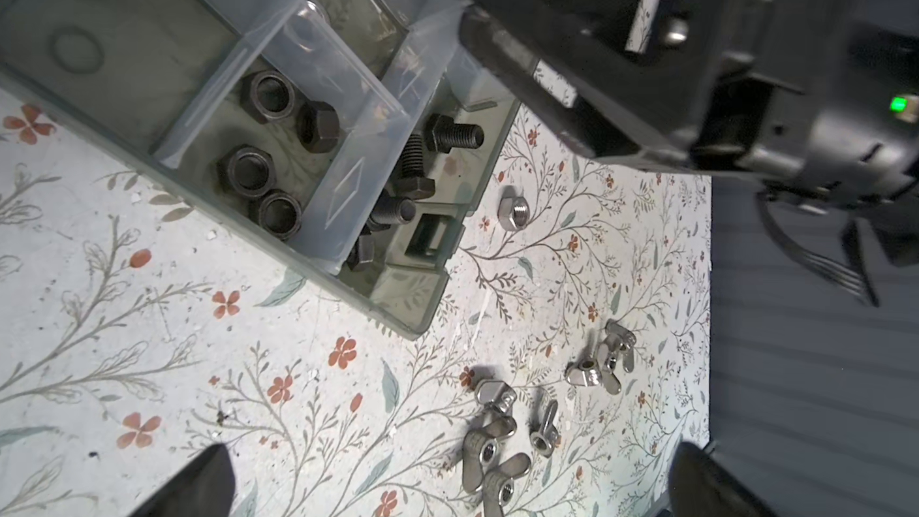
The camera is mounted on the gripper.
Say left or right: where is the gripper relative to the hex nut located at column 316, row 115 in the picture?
right
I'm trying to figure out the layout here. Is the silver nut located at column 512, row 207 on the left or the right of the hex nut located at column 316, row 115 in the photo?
right
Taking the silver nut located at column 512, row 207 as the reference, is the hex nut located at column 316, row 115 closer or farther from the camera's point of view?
closer
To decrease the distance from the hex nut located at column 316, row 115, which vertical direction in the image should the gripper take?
up
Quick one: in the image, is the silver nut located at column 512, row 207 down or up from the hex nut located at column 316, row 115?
down
